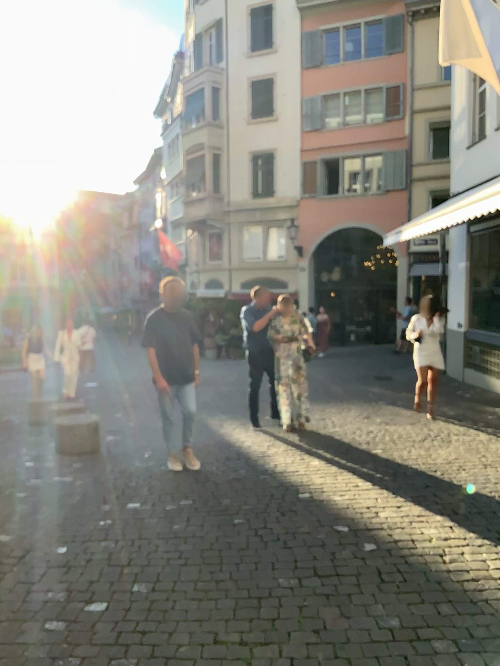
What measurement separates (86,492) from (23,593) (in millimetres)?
1639

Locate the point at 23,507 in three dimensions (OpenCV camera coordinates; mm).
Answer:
(-1648, 1329, 4117)

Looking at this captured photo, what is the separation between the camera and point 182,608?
8.87 ft

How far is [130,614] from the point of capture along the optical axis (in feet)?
8.74

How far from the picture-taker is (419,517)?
381 cm

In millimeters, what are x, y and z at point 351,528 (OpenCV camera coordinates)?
(666, 1315, 3656)

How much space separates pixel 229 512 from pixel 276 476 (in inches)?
37.0

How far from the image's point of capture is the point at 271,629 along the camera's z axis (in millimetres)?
2510

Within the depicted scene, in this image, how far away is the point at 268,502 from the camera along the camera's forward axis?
4.23 metres

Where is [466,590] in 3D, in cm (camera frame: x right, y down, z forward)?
(108, 132, 280)

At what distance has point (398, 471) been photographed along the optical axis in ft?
16.2

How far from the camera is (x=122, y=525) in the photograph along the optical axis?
382cm

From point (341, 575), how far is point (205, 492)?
174 cm

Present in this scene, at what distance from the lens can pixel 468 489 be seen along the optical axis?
4422 millimetres

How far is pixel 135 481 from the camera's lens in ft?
15.8
